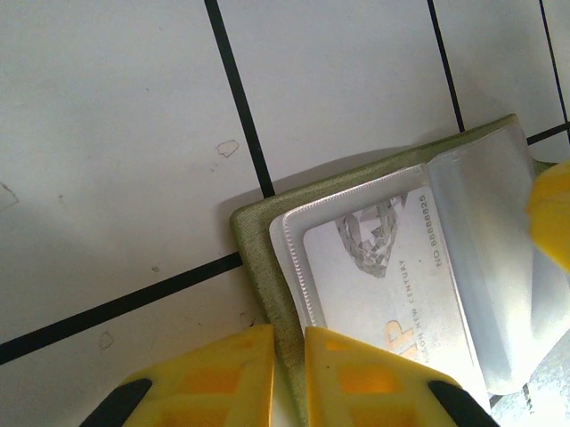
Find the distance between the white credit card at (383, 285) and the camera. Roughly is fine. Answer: The depth of the white credit card at (383, 285) is 109 mm.
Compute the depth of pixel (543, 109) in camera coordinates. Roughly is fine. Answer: Along the camera's viewing axis, pixel (543, 109) is 189 mm out.
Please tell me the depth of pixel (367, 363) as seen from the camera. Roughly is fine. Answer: The depth of pixel (367, 363) is 70 mm.
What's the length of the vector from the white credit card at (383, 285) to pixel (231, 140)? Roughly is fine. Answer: Pixel (231, 140) lies at a distance from the white credit card at (383, 285) of about 63 mm.
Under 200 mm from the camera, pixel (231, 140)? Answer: Yes.
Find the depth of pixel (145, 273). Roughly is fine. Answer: The depth at pixel (145, 273) is 85 mm.
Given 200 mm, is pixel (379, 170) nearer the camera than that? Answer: Yes.
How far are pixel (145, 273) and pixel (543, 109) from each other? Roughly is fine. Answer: Pixel (543, 109) lies at a distance from pixel (145, 273) of about 215 mm.
